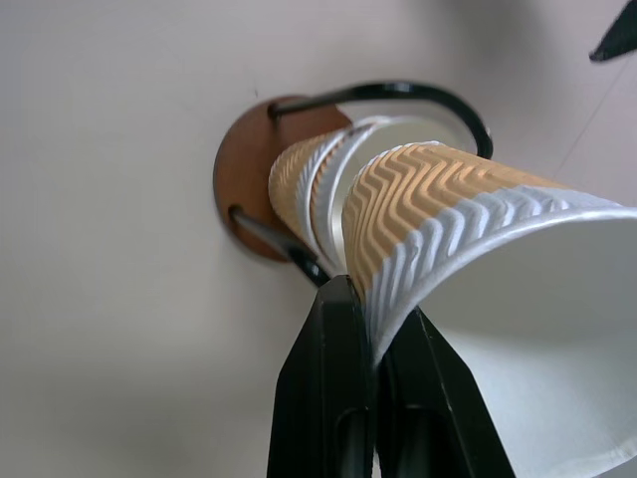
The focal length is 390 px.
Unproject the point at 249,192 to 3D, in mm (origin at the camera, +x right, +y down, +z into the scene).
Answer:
(-41, -29, 252)

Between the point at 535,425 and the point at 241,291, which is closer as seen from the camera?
the point at 535,425

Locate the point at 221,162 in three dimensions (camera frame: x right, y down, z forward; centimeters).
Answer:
(-5.7, -4.7, 24.4)

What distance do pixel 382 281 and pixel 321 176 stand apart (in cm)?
9.4

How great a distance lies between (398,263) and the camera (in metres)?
0.073

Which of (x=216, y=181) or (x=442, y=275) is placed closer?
(x=442, y=275)

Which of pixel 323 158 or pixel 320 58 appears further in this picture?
pixel 320 58

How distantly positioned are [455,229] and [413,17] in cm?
27.9

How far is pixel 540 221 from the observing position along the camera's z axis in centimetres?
6.2

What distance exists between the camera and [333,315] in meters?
0.069

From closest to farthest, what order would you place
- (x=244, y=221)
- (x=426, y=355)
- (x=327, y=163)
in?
(x=426, y=355) → (x=327, y=163) → (x=244, y=221)

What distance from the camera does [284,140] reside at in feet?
0.824

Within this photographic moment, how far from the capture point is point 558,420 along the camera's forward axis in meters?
0.095

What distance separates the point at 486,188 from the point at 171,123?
0.214m

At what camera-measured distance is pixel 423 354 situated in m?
0.065

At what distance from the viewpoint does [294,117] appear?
251 millimetres

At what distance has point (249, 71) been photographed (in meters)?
0.252

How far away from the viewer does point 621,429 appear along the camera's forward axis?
9.1 cm

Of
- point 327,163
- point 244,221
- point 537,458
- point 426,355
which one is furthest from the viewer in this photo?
point 244,221

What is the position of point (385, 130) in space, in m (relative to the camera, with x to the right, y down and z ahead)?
(0.030, -0.044, 0.162)

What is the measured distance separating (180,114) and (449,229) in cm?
21.5

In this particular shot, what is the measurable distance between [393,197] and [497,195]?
2.6 cm
